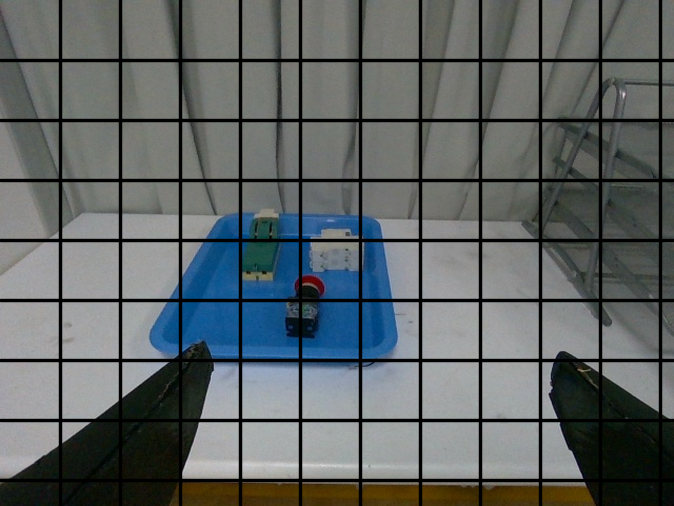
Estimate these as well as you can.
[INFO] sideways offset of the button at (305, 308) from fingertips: left: 4 cm
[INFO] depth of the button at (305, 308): 48 cm
